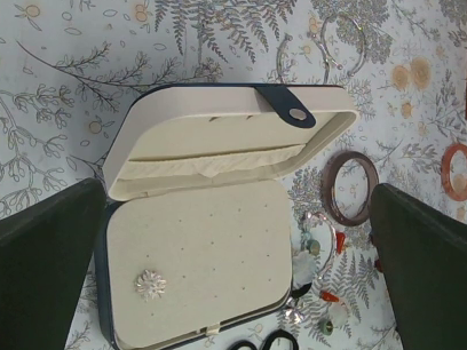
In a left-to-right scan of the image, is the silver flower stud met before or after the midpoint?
before
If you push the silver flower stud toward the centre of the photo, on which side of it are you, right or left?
left
